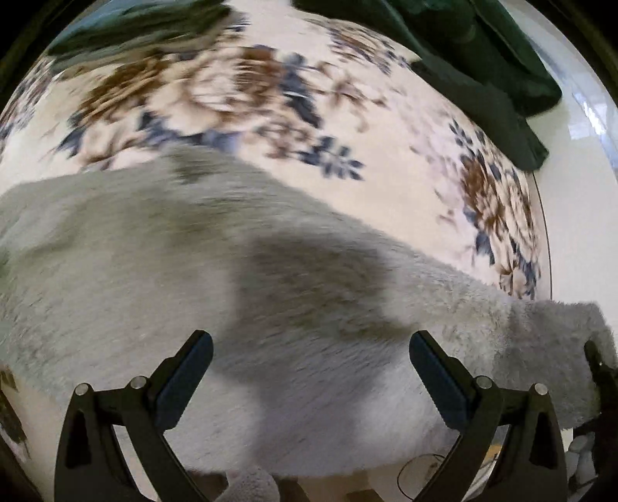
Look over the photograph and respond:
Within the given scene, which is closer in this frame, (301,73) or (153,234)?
(153,234)

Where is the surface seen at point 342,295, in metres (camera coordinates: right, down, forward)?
(0.028, 0.032, 0.215)

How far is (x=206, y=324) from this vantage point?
0.582 ft

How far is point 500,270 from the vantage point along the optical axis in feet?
1.150

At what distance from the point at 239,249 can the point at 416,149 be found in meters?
0.294

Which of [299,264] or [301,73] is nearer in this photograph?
[299,264]

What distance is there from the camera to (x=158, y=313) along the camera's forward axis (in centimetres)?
16.7

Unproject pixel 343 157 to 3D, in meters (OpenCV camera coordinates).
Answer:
(0.038, -0.124, 0.261)

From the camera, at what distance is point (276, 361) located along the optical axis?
187mm

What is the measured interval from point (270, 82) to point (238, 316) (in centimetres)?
29.2

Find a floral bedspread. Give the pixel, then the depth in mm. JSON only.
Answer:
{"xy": [240, 97], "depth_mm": 232}

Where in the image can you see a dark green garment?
(483,65)

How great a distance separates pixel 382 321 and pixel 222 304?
150mm

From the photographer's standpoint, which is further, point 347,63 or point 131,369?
point 347,63

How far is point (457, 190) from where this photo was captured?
0.324 m

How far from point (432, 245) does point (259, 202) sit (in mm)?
224

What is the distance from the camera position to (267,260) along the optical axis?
0.202 meters

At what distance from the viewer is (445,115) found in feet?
1.141

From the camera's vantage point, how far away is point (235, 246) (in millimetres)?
196

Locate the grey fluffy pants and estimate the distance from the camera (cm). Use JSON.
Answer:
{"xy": [193, 278], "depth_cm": 18.2}
